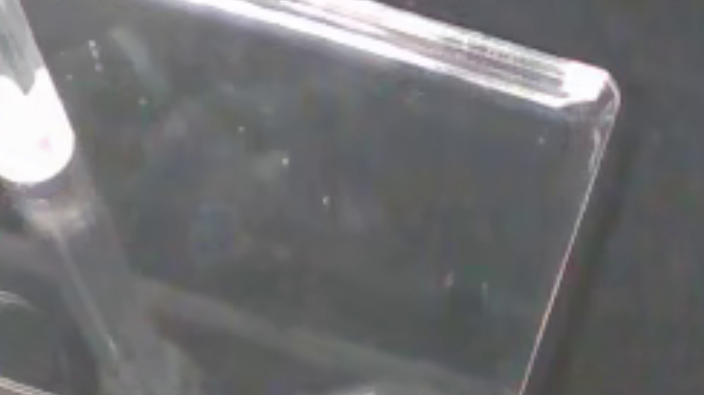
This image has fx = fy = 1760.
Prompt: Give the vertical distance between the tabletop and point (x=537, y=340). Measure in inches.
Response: About 0.0 inches.

